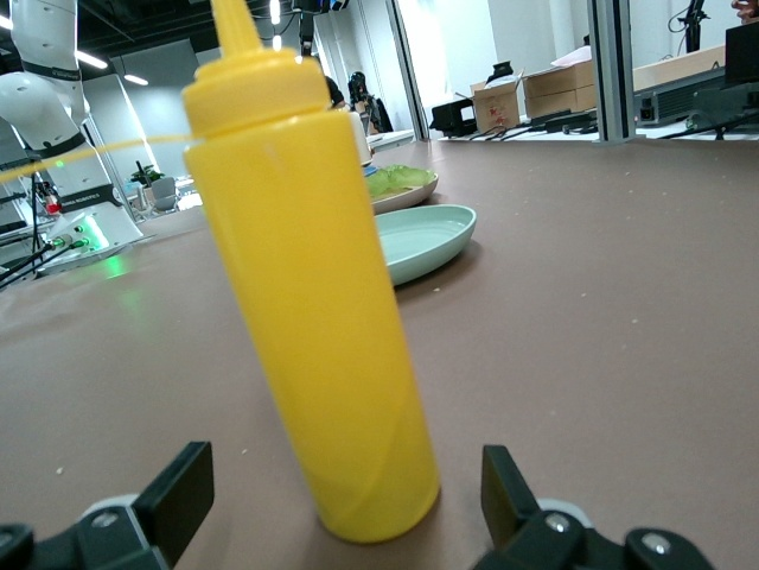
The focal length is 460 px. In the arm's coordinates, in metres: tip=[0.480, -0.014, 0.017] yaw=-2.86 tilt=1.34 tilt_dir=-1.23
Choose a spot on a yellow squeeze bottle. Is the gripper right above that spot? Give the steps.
Yellow squeeze bottle: at (303, 285)
Where the gripper would land: (352, 454)
Error right in the image ≈ 0.009 m (measured parallel to the ground, though from here the point appears left of the landing spot)
Error up in the image ≈ -0.021 m (measured parallel to the ground, though from here the point appears above the landing spot)
Image right, in the arm's axes = (cos(yaw), sin(yaw)) = (cos(-2.86), sin(-2.86)) = (-0.961, -0.278)
Image up, in the arm's axes = (-sin(yaw), cos(yaw)) = (0.278, -0.961)
Move = error right × image right + error up × image up = 0.009 × (-0.961, -0.278) + (-0.021) × (0.278, -0.961) = (-0.014, 0.018) m
Target = tip + move = (0.480, -0.014) + (-0.014, 0.018) = (0.466, 0.004) m
Distance to move = √((-0.014)² + 0.018²) = 0.023 m
Lined up (within 0.02 m)? 0.023 ≥ 0.02, so no
